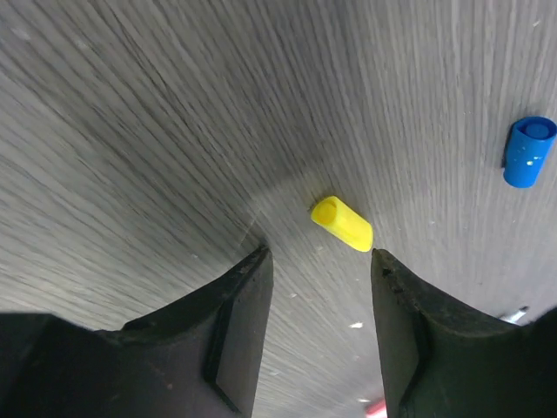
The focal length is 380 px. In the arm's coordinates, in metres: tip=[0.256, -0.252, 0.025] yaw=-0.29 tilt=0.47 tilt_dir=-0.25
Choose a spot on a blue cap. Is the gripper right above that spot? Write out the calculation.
Blue cap: at (534, 131)
Going straight down, the gripper lands at: (306, 239)
Offset right in the picture ≈ 0.100 m
Offset up in the picture ≈ 0.030 m
Picture right, in the arm's axes = (cos(yaw), sin(yaw)) = (cos(-0.29), sin(-0.29)) = (0.958, -0.286)
Picture up, in the arm's axes = (-sin(yaw), cos(yaw)) = (0.286, 0.958)
Move = offset right × picture right + offset up × picture up = 0.100 × (0.958, -0.286) + 0.030 × (0.286, 0.958) = (0.104, 0.000) m
New position = tip + move = (0.256, -0.252) + (0.104, 0.000) = (0.360, -0.252) m
Length of the move = √(0.104² + 0.000²) = 0.104 m
Lined up (within 0.02 m)? 0.104 ≥ 0.02, so no
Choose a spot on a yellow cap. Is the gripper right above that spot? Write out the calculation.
Yellow cap: at (332, 213)
Going straight down, the gripper lands at: (306, 239)
Offset right in the picture ≈ 0.008 m
Offset up in the picture ≈ 0.019 m
Picture right, in the arm's axes = (cos(yaw), sin(yaw)) = (cos(-0.29), sin(-0.29)) = (0.958, -0.286)
Picture up, in the arm's axes = (-sin(yaw), cos(yaw)) = (0.286, 0.958)
Move = offset right × picture right + offset up × picture up = 0.008 × (0.958, -0.286) + 0.019 × (0.286, 0.958) = (0.013, 0.016) m
New position = tip + move = (0.256, -0.252) + (0.013, 0.016) = (0.269, -0.236) m
Length of the move = √(0.013² + 0.016²) = 0.021 m
Lined up (within 0.02 m)? 0.021 ≥ 0.02, so no
